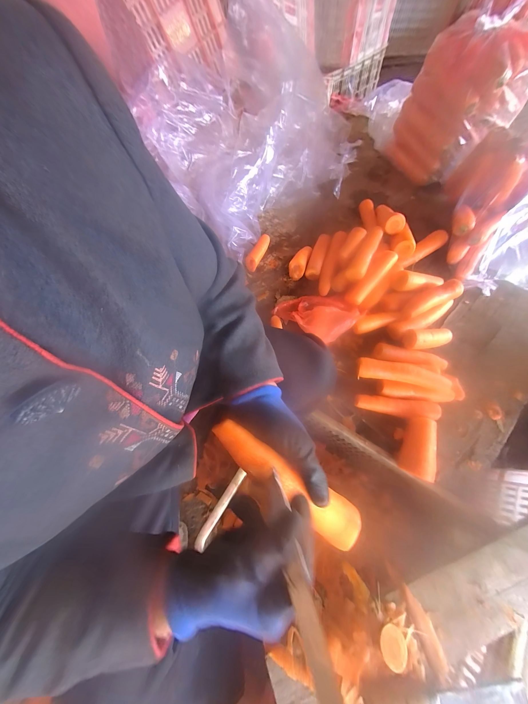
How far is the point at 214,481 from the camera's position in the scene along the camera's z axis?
0.665 meters

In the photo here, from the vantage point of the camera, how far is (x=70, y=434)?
0.578 ft

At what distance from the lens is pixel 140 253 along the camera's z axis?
0.173 m

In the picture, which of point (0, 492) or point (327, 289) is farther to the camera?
point (327, 289)

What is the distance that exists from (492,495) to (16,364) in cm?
86.1

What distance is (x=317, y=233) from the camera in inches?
26.04

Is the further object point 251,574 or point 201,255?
point 201,255

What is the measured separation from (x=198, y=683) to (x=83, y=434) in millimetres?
479

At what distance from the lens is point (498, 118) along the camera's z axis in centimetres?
56.5

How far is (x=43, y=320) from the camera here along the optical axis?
14.9 cm

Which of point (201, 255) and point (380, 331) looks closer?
point (201, 255)

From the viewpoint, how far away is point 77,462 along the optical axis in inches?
7.15

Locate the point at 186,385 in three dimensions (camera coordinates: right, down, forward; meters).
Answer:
(-0.091, 0.039, 0.266)

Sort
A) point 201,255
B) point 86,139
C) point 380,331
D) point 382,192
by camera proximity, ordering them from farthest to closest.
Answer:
1. point 382,192
2. point 380,331
3. point 201,255
4. point 86,139

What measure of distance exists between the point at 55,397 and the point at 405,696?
567 mm

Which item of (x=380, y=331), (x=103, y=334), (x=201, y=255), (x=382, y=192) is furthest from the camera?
(x=382, y=192)

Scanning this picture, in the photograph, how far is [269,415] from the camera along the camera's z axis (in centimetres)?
27.1

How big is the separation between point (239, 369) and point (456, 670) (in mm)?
645

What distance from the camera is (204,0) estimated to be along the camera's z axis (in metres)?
0.593

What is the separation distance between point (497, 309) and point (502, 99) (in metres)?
0.493

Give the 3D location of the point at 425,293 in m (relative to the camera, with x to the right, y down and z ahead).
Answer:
(0.382, -0.139, 0.534)

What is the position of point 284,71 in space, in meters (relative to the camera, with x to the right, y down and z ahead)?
(0.064, -0.867, 0.698)

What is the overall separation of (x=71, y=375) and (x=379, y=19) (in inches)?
66.09
